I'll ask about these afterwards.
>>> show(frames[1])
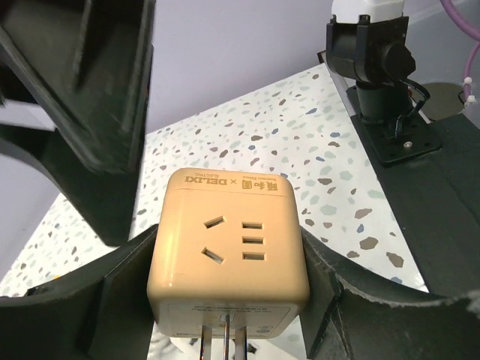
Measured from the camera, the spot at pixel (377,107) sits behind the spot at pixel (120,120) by 279 mm.
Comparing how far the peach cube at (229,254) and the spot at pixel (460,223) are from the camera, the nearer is the peach cube at (229,254).
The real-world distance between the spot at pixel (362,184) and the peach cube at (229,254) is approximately 307 mm.
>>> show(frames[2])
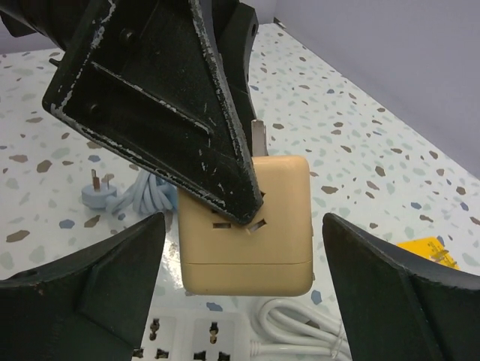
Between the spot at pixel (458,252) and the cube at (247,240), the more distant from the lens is the spot at pixel (458,252).
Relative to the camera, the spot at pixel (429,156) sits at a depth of 496 mm.
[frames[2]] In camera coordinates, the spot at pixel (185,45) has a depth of 106 mm.
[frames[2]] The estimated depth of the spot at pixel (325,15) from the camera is 662 mm.
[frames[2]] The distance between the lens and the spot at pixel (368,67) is 615 mm.
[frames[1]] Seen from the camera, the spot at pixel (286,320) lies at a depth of 111 mm.
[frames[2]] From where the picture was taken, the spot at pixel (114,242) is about 103 mm away.
